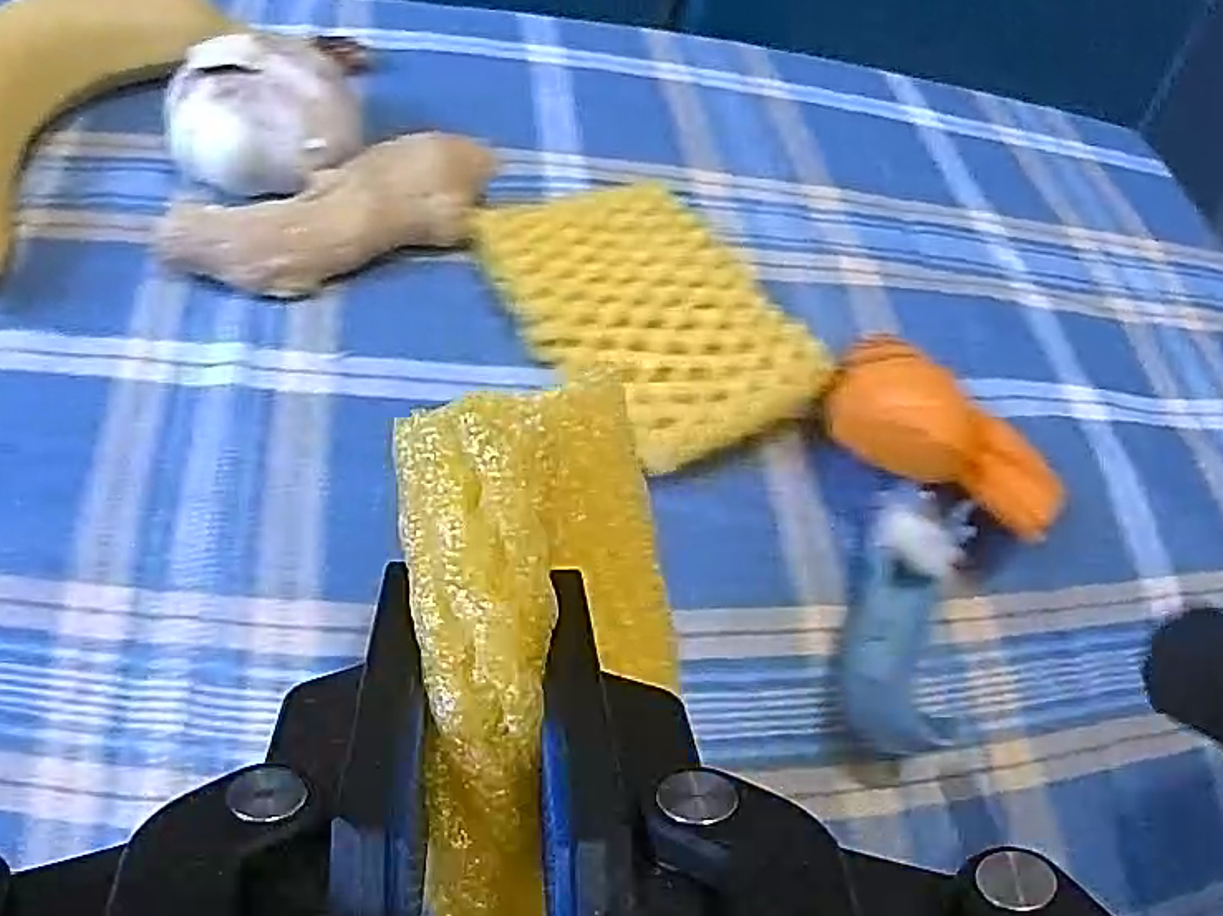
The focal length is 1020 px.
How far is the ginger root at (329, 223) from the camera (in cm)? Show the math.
Actual size ~ 8.8 cm
Edges: (180, 269), (495, 172)
Apparent size = sqrt((495 - 180)**2 + (269 - 172)**2) = 330 px
Depth = focal length * actual size / apparent size = 1020 * 8.8 / 330 = 27.2 cm
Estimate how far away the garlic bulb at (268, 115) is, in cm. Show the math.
Actual size ~ 5.5 cm
Edges: (163, 115), (363, 115)
Apparent size = 363 - 163 = 200 px
Depth = focal length * actual size / apparent size = 1020 * 5.5 / 200 = 28.1 cm
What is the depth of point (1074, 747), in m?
0.191
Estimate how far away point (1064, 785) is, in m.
0.184
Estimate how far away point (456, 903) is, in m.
0.093
